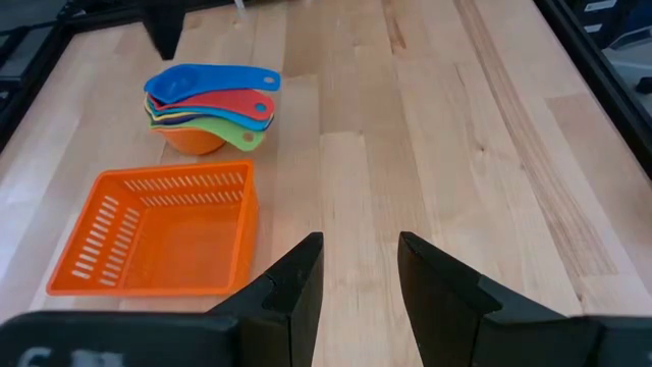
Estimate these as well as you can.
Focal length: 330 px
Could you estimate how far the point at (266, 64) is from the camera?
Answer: 44.2 centimeters.
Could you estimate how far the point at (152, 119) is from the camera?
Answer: 32.8 centimeters.
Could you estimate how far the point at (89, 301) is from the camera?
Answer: 30.2 centimeters.
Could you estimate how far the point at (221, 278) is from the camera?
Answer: 29.1 centimeters.
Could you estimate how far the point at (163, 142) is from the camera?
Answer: 39.6 centimeters.
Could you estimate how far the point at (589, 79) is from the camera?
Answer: 34.6 centimeters.
